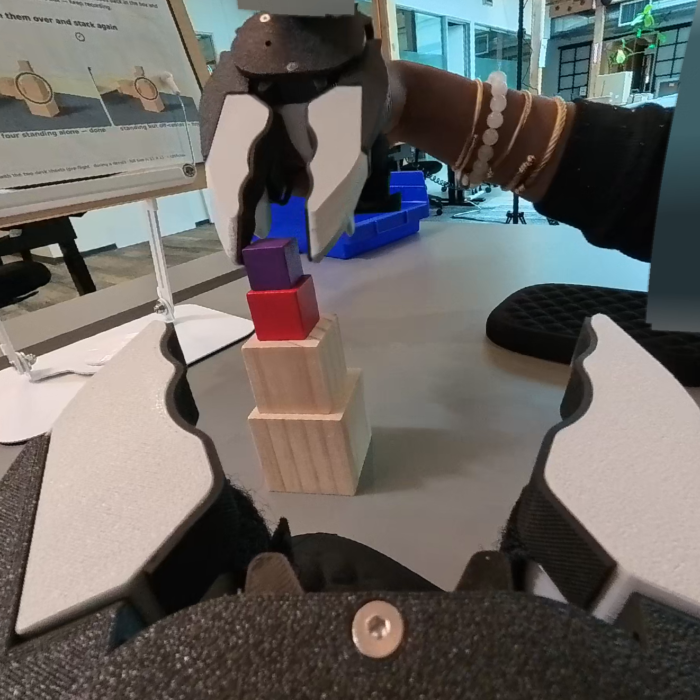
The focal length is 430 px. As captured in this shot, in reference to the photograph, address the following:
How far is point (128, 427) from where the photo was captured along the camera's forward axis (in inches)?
3.43

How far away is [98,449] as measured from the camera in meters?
0.083

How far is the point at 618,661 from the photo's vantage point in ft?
0.152

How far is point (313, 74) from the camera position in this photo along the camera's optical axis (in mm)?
212

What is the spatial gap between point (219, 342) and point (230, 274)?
0.880 ft

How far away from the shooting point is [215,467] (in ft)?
0.254

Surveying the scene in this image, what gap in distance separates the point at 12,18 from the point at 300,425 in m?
0.374

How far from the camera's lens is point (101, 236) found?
4.478 metres

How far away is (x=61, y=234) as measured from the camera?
1767 millimetres

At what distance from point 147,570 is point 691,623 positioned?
2.84 inches

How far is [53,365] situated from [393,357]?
332mm

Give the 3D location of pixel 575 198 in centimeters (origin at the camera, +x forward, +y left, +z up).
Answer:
(28.6, -16.1, 10.8)

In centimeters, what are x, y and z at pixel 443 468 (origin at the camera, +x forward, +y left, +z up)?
(24.1, -5.4, -6.6)

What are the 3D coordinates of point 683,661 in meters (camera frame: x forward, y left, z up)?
(0.049, -0.039, -0.036)

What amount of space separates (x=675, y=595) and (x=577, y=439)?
27 millimetres

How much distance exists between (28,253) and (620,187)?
248.1cm

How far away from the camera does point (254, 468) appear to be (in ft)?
0.874

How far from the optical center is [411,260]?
0.607 meters
